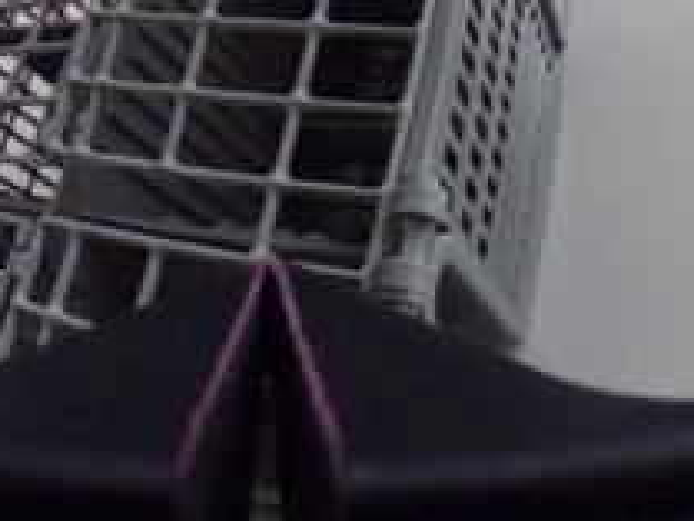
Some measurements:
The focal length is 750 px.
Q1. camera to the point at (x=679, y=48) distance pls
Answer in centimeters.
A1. 22.4cm

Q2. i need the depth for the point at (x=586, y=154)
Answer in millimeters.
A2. 228mm

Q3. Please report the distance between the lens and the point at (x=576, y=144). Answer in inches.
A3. 9.0in

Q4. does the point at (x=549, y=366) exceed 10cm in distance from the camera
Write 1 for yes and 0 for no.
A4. 1

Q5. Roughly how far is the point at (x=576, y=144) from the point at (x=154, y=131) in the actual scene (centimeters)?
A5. 13.9cm

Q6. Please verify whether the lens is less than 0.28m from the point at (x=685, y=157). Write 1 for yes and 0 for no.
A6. 1

